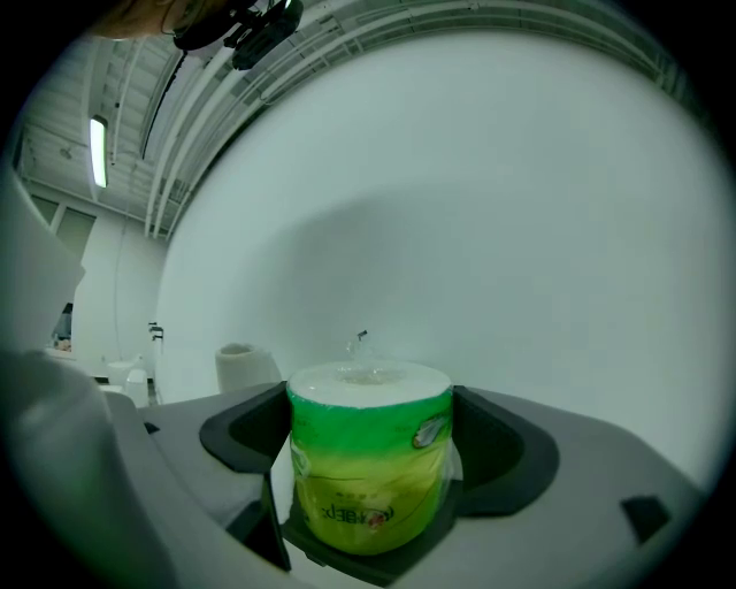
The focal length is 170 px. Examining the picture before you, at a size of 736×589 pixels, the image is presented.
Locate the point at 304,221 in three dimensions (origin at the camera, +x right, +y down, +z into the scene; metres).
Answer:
(-0.086, -0.099, 0.215)

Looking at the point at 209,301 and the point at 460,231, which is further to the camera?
the point at 209,301

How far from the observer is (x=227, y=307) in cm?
26.7

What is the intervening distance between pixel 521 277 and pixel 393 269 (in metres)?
0.104

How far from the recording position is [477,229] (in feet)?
0.410

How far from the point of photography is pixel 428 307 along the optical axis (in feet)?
0.438

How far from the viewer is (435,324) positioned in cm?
12.9

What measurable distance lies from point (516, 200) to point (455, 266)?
0.085 meters

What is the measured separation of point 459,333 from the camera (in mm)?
120

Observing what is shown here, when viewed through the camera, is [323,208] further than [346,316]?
Yes

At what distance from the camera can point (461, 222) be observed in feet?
0.432

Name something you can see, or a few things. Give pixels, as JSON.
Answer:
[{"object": "old roll", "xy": [244, 366]}, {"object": "new roll", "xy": [369, 460]}]

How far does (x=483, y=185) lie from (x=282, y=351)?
278 millimetres

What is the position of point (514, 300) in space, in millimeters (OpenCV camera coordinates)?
(108, 4, 106)

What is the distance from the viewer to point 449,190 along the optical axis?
140mm

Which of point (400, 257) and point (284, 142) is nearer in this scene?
point (400, 257)

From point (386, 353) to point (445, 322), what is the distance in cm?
5.4

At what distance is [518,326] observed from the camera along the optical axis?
103 millimetres
